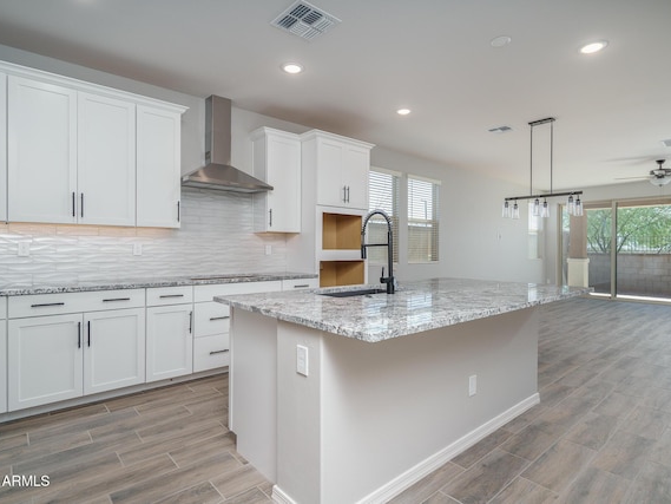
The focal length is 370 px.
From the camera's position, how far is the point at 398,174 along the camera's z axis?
18.8 ft

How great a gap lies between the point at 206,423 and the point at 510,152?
18.3 feet

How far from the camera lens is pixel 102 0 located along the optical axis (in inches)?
91.7

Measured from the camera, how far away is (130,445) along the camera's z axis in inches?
89.8

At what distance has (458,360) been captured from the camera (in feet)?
7.35

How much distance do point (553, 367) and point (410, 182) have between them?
3.32 meters

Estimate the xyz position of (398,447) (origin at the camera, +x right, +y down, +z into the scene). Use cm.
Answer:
(32, 98, 188)

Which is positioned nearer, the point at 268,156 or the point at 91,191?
the point at 91,191

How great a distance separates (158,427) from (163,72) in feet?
9.35

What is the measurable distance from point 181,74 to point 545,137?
4.51 meters

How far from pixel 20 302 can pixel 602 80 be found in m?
4.91

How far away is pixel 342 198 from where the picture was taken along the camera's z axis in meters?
4.32

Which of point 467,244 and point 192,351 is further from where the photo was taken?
point 467,244

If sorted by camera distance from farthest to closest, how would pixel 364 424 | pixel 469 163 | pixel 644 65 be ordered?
1. pixel 469 163
2. pixel 644 65
3. pixel 364 424

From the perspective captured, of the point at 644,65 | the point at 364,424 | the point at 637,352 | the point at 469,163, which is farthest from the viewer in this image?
the point at 469,163

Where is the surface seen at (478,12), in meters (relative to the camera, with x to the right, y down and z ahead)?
(0.91, -1.52, 2.37)

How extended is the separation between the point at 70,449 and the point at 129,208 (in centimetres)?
181

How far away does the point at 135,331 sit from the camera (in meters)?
3.00

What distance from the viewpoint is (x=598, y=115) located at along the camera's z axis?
412cm

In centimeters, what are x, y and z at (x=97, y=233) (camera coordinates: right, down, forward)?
(-205, -16, 326)

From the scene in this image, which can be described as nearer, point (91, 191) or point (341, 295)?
point (341, 295)

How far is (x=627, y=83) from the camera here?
10.9ft

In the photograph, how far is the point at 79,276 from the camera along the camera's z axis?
317 cm
